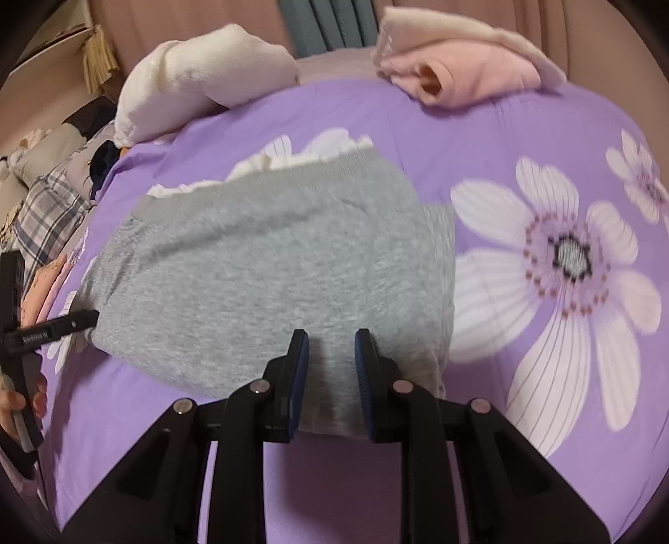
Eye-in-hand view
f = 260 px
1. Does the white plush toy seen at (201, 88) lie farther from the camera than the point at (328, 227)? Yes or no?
yes
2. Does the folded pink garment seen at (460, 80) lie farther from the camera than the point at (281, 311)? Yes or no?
yes
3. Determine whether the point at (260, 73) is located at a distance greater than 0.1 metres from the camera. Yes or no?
yes
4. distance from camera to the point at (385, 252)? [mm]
149 millimetres
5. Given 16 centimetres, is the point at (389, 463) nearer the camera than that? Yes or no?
yes
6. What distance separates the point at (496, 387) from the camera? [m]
0.104 metres
